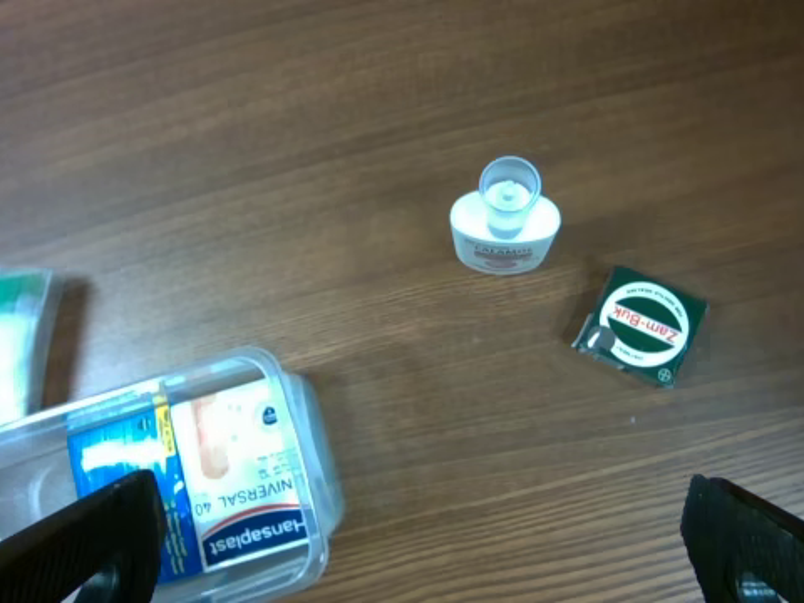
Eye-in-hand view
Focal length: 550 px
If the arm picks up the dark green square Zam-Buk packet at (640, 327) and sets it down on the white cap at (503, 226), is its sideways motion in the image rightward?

no

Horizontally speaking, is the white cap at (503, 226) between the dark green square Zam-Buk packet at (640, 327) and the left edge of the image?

yes

